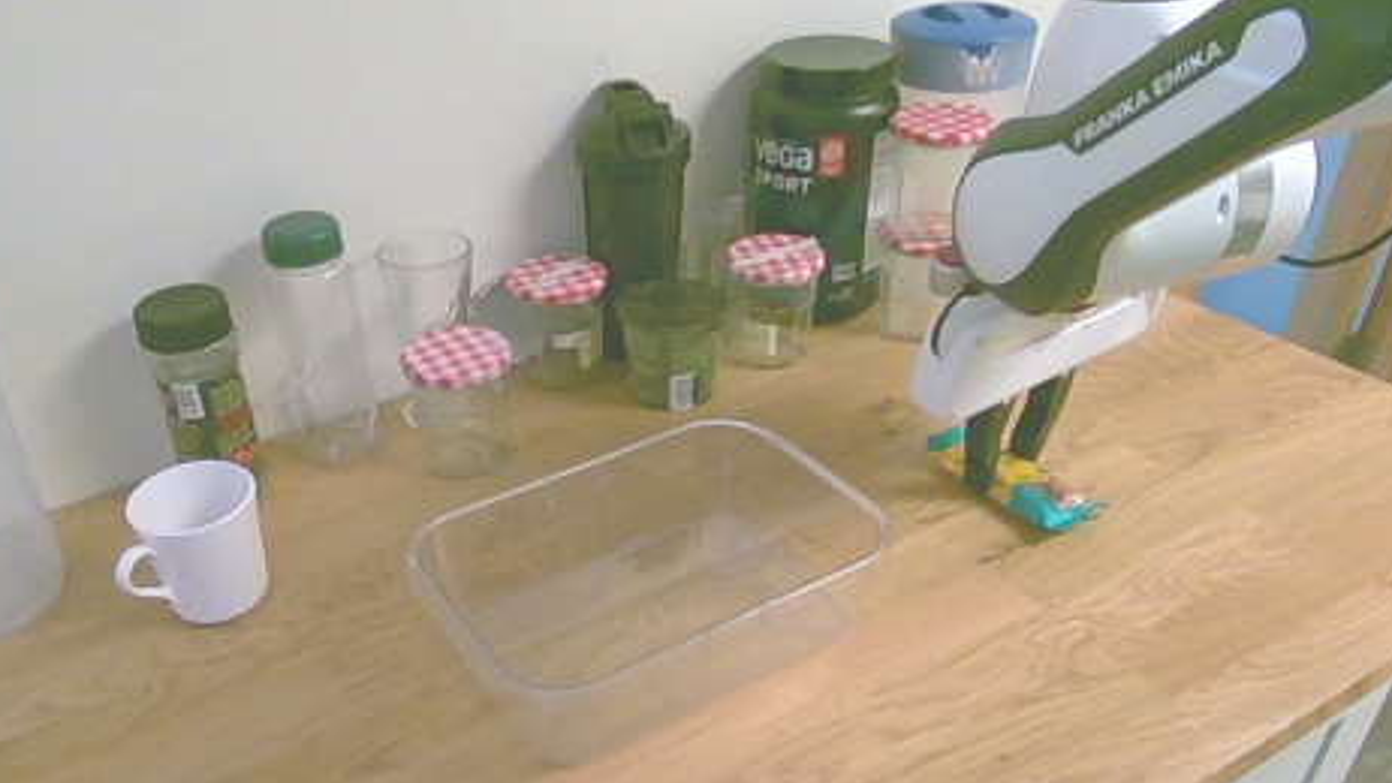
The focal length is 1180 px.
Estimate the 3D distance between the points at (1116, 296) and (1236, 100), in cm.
14.9
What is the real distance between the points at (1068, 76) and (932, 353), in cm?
17.0
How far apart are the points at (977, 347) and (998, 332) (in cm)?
1.7
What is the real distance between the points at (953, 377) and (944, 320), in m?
0.04
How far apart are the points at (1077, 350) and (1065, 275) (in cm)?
23.7
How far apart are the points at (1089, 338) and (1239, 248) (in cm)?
19.4
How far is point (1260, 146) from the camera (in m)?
0.46
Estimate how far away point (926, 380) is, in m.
0.74
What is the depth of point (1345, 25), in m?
0.42
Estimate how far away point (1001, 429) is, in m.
0.80
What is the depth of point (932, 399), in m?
0.74
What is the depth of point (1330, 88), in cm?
42.9
